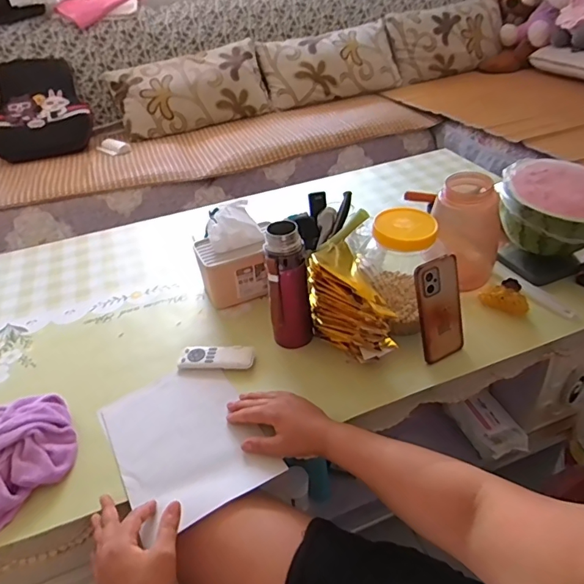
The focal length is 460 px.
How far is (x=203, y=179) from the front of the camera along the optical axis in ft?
5.294

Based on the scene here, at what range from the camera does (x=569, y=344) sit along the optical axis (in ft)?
2.609

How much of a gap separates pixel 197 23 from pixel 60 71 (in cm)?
64.3

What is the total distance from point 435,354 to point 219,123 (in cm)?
158.5

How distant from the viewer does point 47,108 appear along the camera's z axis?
1.812 metres

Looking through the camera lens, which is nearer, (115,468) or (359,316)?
(115,468)

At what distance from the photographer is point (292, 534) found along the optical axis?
54.7cm

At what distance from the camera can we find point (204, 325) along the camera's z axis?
0.844 m

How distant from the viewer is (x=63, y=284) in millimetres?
989

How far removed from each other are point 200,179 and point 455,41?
1.559m

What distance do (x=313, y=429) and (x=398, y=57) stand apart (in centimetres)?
215.3

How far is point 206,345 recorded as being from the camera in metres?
0.799

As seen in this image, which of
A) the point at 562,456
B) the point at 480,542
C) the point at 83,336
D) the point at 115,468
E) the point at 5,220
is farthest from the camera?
the point at 5,220

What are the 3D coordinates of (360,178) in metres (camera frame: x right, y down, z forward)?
(0.197, -0.327, 1.314)

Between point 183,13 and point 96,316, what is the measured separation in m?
1.774

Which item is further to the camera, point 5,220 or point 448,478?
point 5,220

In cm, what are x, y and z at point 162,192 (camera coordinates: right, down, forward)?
(-44.7, -34.4, 157.8)

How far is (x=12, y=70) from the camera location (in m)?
1.829

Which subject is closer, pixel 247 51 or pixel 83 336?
pixel 83 336

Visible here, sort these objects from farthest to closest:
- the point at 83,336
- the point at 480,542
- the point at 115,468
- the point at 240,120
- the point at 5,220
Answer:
the point at 240,120 > the point at 5,220 > the point at 83,336 > the point at 115,468 > the point at 480,542

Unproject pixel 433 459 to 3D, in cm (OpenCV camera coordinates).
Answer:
(16.0, 19.0, 52.0)

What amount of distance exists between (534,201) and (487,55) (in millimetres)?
1977

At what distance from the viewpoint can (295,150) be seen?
1729 millimetres
